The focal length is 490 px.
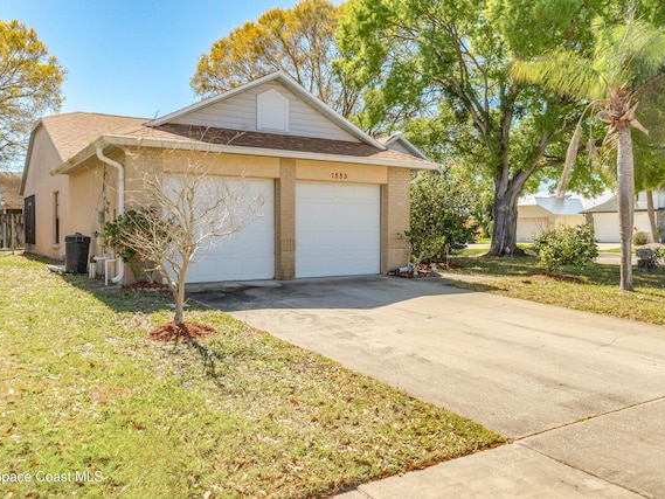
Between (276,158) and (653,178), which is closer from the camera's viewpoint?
(276,158)

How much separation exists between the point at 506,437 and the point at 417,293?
6816mm

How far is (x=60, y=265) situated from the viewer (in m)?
14.7

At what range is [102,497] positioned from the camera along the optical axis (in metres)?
2.91

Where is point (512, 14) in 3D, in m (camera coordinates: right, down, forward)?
(5.37, -7.02, 14.93)

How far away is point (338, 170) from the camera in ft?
42.6

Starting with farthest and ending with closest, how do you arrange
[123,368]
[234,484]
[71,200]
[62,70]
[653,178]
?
[62,70], [653,178], [71,200], [123,368], [234,484]

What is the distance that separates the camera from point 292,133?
533 inches

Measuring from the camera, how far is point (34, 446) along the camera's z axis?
3.44 m

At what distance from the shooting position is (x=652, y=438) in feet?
13.0

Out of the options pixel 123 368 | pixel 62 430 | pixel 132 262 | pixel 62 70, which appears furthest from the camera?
pixel 62 70

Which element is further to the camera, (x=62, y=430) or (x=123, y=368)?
(x=123, y=368)

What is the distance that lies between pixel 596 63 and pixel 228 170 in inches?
340

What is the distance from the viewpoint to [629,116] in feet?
35.4

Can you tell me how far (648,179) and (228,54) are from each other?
21.7 metres

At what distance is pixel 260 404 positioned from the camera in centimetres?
440

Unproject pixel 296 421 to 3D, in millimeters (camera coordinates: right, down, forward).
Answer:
(-302, 1427, 4103)

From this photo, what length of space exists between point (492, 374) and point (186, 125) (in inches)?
373

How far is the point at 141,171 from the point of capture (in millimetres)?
10138

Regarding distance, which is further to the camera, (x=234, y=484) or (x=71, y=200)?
(x=71, y=200)

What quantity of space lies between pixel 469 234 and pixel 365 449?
42.4ft

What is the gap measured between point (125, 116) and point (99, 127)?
2070mm

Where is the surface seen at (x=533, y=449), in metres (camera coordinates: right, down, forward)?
(1.52, 1.51, 3.78)
